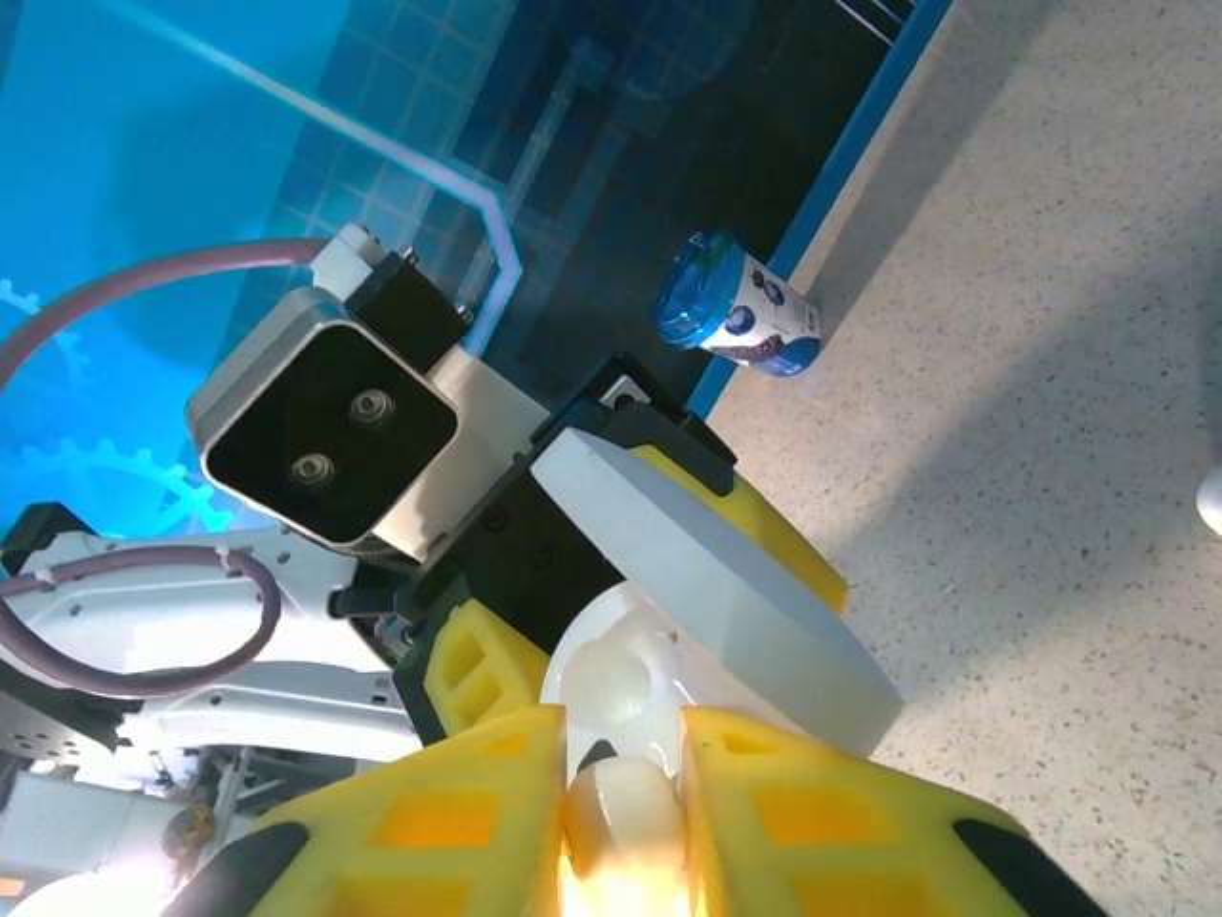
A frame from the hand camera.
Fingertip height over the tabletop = 26 cm
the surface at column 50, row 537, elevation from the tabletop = 40 cm
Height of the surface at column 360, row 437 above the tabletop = 30 cm
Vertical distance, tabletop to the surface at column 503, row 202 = 24 cm
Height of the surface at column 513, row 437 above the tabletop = 27 cm
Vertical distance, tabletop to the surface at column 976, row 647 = 0 cm
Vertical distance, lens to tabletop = 31 cm
